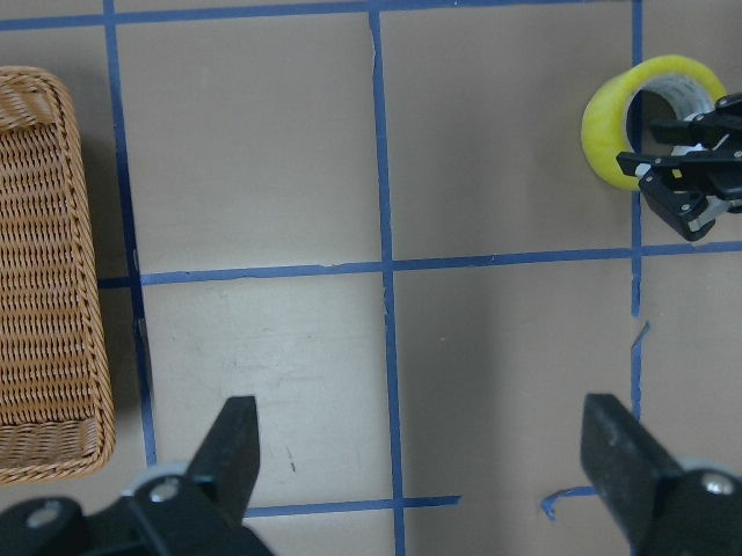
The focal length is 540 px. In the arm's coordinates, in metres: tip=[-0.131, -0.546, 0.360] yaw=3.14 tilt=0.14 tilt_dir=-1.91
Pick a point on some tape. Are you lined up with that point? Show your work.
Tape: pixel (684, 81)
Spot straight below the gripper: (384, 287)
Offset right in the picture ≈ 0.259 m
Offset up in the picture ≈ 0.177 m
Picture right, in the arm's axes = (cos(yaw), sin(yaw)) = (cos(3.14), sin(3.14)) = (-1.000, 0.002)
Picture up, in the arm's axes = (-sin(yaw), cos(yaw)) = (-0.002, -1.000)
Move = offset right * picture right + offset up * picture up = 0.259 * (-1.000, 0.002) + 0.177 * (-0.002, -1.000) = (-0.259, -0.176) m
Goal = tip + move = (-0.131, -0.546) + (-0.259, -0.176) = (-0.390, -0.722) m
Distance to move = sqrt((-0.259)^2 + (-0.176)^2) = 0.313 m
Lined up (within 0.02 m)? 0.313 >= 0.02, so no
